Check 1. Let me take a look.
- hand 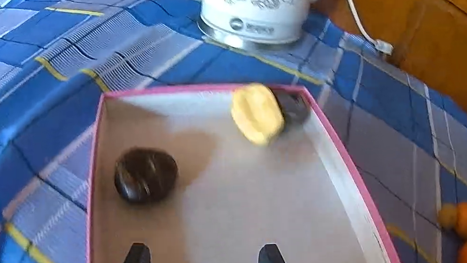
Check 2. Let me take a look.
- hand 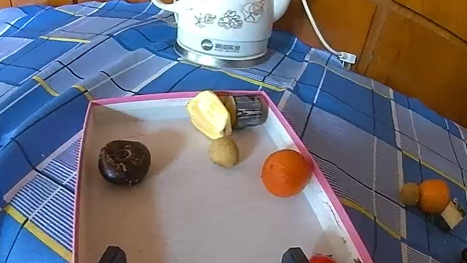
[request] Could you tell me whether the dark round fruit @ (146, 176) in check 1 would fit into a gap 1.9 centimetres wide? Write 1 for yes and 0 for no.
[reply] 0
